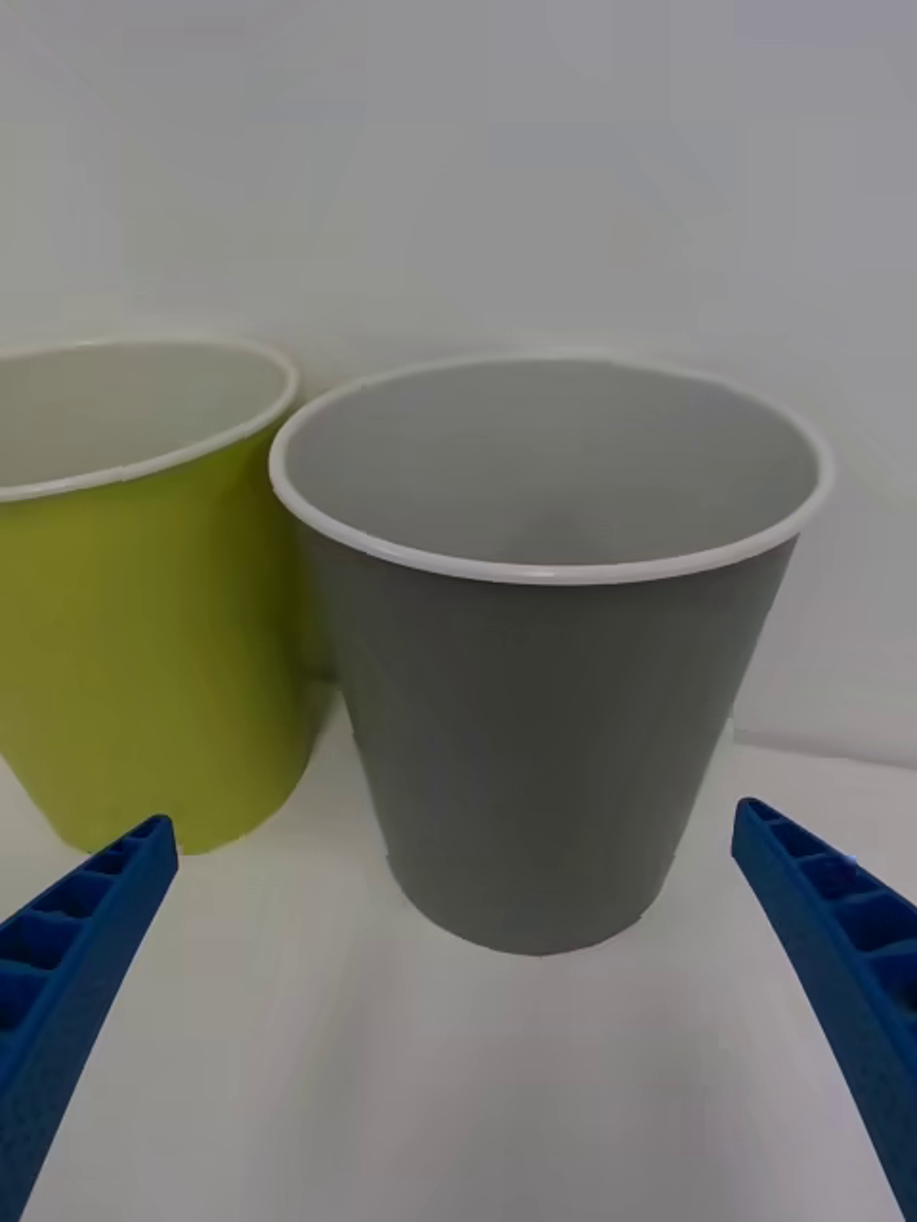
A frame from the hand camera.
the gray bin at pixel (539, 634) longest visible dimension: 26 centimetres
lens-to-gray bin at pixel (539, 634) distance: 22 centimetres
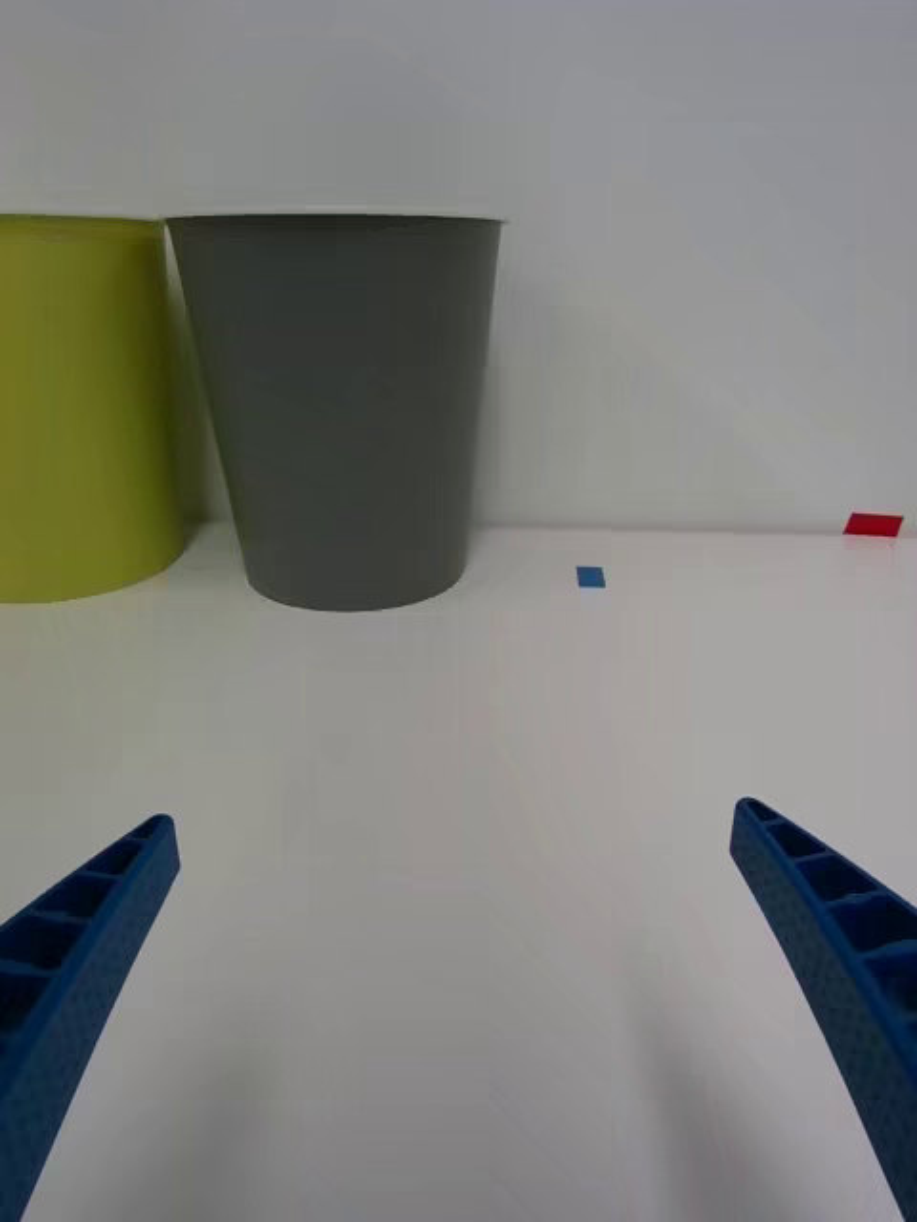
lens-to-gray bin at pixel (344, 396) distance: 41 centimetres
